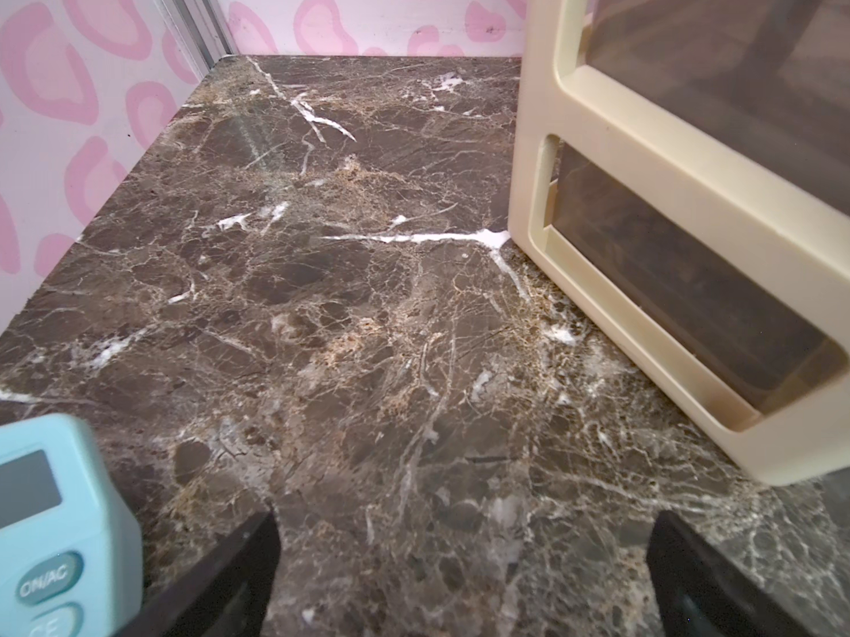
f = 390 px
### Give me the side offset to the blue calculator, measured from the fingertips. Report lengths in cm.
Left: 14.1 centimetres.

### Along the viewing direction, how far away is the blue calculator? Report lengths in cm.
12.6 centimetres.

